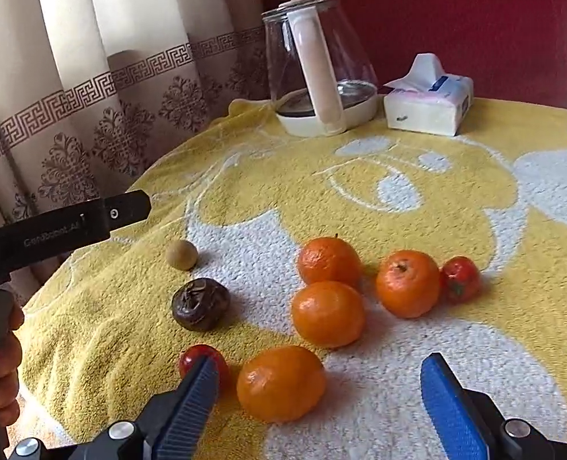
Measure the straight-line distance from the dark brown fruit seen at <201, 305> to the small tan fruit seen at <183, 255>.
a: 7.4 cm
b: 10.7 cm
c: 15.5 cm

a

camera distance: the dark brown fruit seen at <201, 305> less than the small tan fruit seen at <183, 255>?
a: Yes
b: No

a

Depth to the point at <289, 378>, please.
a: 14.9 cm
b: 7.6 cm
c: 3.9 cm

a

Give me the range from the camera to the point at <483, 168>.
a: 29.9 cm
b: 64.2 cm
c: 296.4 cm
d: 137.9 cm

a

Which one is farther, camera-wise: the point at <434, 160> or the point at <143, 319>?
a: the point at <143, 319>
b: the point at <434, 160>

b

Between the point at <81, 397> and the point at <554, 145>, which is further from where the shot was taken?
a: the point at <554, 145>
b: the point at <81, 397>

a

